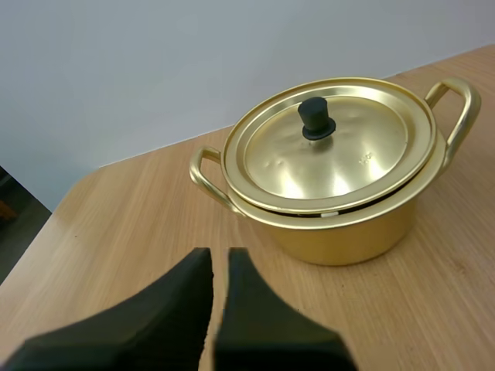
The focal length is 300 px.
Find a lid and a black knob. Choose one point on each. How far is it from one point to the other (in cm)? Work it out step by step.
Lid: pixel (327, 146), depth ≈ 22.6 cm
Black knob: pixel (313, 110), depth ≈ 22.5 cm
Offset across the image ≈ 2.9 cm
Depth offset = 22.6 − 22.5 = 0.1 cm
Distance = √(offset across the image² + depth offset²) = √(2.9² + 0.1²) = 2.9 cm
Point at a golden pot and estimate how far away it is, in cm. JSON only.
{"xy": [332, 191], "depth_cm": 19.7}
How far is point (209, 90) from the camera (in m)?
0.45
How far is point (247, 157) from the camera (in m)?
0.26
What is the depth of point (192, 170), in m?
0.23
